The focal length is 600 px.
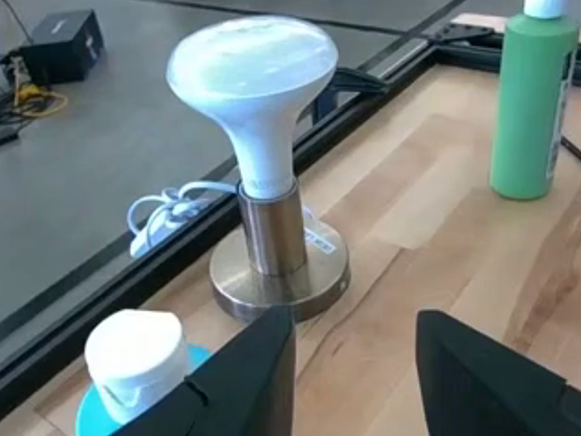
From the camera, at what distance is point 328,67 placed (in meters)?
0.319

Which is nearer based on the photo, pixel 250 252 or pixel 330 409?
pixel 330 409

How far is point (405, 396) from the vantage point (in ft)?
1.090

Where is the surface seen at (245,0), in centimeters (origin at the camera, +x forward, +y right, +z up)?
(371.0, -27.8, 134.2)

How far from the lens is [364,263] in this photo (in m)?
0.428

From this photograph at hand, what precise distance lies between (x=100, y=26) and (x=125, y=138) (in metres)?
1.516

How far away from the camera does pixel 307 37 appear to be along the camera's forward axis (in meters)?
0.333

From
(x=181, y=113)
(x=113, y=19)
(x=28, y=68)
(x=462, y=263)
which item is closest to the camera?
(x=462, y=263)

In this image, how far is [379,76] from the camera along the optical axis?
63.9 centimetres

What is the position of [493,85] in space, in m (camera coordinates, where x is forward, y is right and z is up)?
(0.638, 0.219, 0.142)

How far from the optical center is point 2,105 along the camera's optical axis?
2788 mm

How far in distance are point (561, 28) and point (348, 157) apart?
0.699 ft

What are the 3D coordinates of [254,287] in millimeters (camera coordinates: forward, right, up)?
(393, -24, -46)

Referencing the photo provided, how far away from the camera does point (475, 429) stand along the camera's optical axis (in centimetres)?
7.8

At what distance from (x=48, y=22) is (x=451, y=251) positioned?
3.208 meters

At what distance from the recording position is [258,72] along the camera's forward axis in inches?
12.12

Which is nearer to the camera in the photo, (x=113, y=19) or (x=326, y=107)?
(x=326, y=107)

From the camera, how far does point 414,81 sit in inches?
26.26

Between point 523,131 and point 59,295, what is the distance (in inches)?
60.89

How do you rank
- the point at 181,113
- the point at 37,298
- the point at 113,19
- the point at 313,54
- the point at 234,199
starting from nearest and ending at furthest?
the point at 313,54, the point at 234,199, the point at 37,298, the point at 181,113, the point at 113,19

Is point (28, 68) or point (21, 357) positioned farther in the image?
point (28, 68)

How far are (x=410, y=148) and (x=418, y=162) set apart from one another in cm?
2.7

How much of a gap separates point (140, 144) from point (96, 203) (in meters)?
0.403
